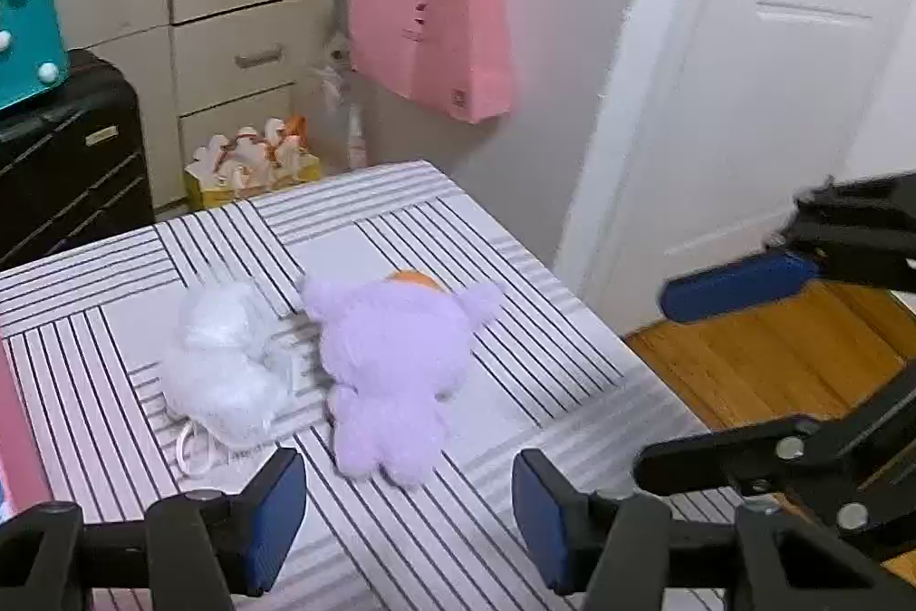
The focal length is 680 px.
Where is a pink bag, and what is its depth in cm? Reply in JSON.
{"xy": [431, 17], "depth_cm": 94.2}
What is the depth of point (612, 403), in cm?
37.9
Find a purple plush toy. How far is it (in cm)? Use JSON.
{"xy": [394, 363], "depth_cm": 32.8}
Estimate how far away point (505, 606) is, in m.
0.283
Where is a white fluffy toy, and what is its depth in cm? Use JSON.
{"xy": [223, 372], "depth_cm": 30.6}
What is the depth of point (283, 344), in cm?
38.4
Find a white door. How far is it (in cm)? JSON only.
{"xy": [784, 17], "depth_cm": 90.8}
